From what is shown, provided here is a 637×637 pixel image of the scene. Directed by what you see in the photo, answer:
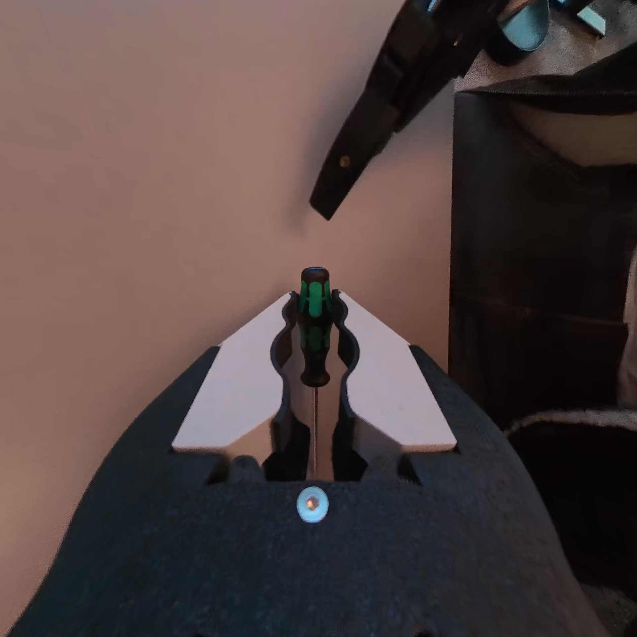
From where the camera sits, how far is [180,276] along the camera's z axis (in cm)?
15.4

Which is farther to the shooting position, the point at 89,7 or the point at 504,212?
the point at 504,212

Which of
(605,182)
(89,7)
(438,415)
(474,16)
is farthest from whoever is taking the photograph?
(605,182)

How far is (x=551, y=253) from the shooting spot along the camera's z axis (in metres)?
0.271

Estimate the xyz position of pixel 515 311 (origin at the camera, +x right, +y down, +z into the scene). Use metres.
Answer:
(0.209, -0.008, 0.284)

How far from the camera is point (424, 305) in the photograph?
217mm

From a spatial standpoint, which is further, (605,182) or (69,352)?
(605,182)

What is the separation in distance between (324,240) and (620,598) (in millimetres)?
344

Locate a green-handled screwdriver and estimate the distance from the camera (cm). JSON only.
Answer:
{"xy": [314, 324], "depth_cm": 14.4}

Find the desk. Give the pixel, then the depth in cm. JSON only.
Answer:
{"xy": [138, 172], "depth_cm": 14.5}

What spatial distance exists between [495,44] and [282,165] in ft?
5.372

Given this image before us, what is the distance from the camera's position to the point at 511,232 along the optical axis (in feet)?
0.921

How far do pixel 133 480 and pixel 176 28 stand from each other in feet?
0.722

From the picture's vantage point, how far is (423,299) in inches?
8.53

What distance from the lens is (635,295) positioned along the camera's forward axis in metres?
0.246

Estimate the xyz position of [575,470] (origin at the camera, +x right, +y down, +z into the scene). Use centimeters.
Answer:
(22.6, 13.4, 23.5)

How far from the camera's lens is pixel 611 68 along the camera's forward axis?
216 mm

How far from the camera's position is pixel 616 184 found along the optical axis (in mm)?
258

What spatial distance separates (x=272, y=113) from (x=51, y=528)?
262 millimetres
